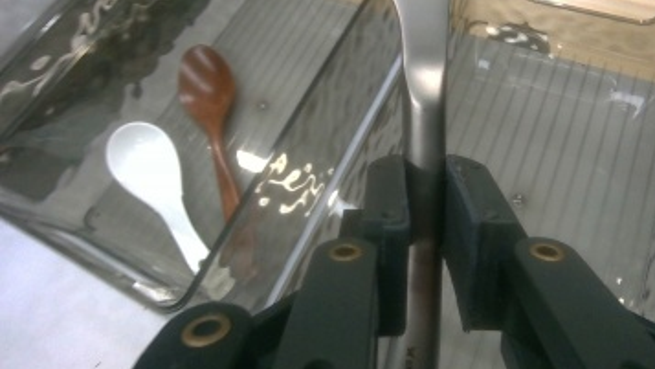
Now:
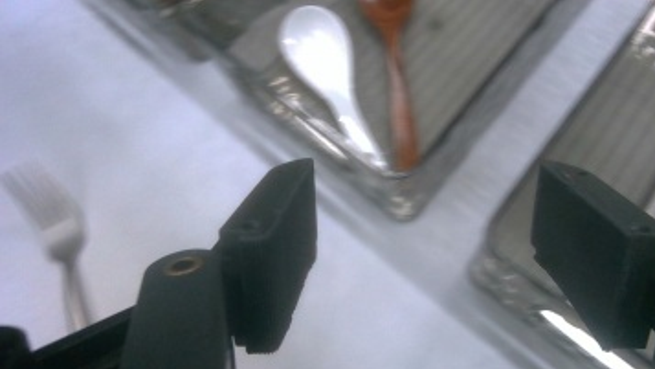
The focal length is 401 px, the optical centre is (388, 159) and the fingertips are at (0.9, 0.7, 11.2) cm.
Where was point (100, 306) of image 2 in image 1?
out of view
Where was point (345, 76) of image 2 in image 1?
[178, 185]
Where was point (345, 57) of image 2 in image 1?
[177, 166]
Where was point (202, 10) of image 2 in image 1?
[31, 150]
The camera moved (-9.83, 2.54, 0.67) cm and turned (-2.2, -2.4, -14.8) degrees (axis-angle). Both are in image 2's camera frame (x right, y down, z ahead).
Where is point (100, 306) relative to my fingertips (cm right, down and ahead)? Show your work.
Match in image 1: out of view, so can't triangulate
Estimated depth ~ 22.4 cm
Right of the camera ~ -16.3 cm
Down from the camera ~ 8.3 cm
Offset = (right, down, depth) - fingertips = (-16.3, 8.3, 22.4) - (0.9, 0.7, 11.2) = (-17.2, 7.6, 11.2) cm
Between the fingers? no
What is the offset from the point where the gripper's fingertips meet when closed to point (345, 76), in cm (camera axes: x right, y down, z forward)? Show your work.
Match in image 1: (178, 185)
Lens distortion: small
Without the rotation = (178, 185) rotated by (2.2, 2.4, 14.8) degrees = (201, 118)
Parallax in x = 201 - 345 = -144 px
Pixels from centre = 201 - 388 = -187 px
Depth = (focal length * move right - pixels from centre * move ahead) / parallax = (401 * (-9.83) - (-187) * 0.67) / (-144) = (-3941.83 - (-125.29)) / (-144) = -3816.54 / (-144) = 26.5 cm
Right of the camera = (x - centre x) * depth / focal length = (345 - 388) * 26.5 / 401 = -2.8 cm
Down from the camera = (y - centre y) * depth / focal length = (76 - 159) * 26.5 / 401 = -5.5 cm
Offset = (right, down, depth) - fingertips = (-2.8, -5.5, 26.5) - (0.9, 0.7, 11.2) = (-3.7, -6.2, 15.3) cm
Between the fingers? no
